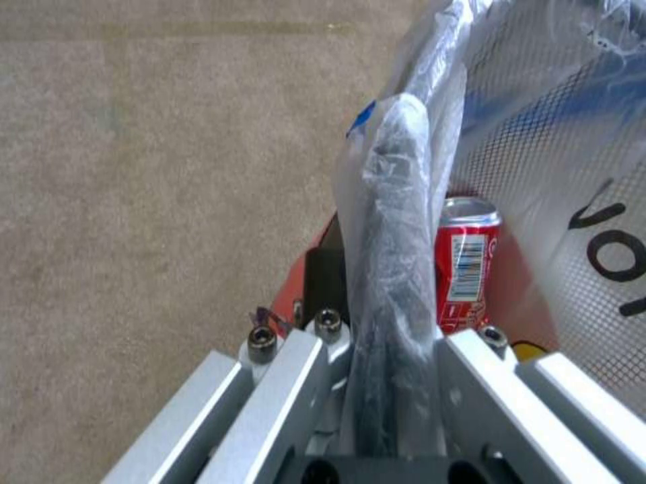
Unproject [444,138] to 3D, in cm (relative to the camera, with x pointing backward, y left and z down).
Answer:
(-11.9, -4.4, -2.8)

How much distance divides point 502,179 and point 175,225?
455 mm

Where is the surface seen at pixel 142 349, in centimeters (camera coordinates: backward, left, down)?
(-41.6, 23.0, 10.3)

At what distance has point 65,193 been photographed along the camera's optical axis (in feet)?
1.586

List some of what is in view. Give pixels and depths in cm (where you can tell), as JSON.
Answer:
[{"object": "crushed red soda can", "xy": [465, 269], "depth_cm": 18.2}, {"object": "crinkled clear plastic bag", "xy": [558, 169]}]

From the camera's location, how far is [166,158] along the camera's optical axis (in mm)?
555

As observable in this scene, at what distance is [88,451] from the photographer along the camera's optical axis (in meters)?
0.358

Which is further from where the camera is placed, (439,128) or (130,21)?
(130,21)

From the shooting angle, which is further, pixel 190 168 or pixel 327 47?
pixel 327 47

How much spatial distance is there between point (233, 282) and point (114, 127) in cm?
30.6

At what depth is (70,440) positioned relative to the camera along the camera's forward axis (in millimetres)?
359

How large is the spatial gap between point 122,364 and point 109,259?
120 mm

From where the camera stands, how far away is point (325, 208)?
58.7 centimetres

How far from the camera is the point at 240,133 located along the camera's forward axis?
621 mm

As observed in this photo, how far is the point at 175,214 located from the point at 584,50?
50.6cm

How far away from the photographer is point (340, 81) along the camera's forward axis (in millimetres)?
773

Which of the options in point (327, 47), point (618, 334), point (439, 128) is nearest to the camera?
point (439, 128)

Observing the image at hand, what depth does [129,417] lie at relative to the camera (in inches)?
15.01
